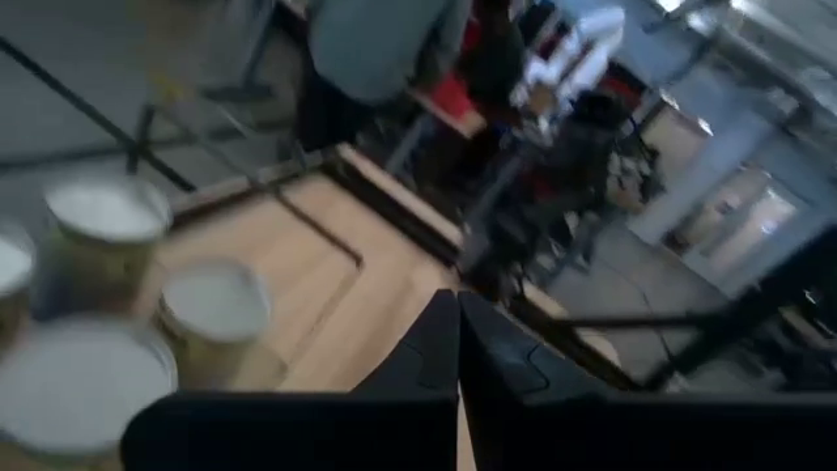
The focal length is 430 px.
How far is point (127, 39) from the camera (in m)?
2.597
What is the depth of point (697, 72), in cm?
435.4
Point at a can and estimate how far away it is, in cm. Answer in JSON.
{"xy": [213, 313], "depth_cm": 25.7}
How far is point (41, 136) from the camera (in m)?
1.650
